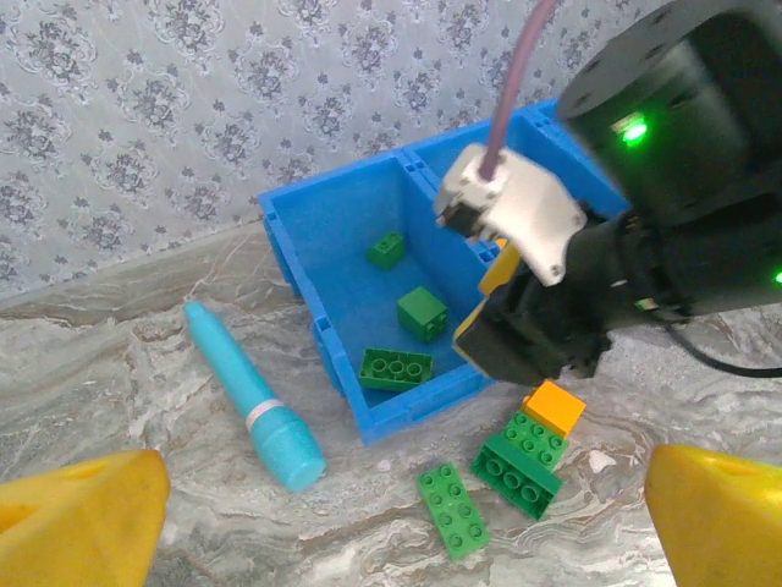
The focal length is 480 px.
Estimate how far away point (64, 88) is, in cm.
43.8
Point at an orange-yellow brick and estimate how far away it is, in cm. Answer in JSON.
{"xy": [552, 406], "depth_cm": 39.5}
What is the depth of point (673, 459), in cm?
8.4
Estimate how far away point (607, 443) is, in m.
0.40
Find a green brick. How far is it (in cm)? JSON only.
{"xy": [462, 531], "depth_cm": 35.1}
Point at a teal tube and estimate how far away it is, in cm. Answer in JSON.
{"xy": [286, 445], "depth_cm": 37.3}
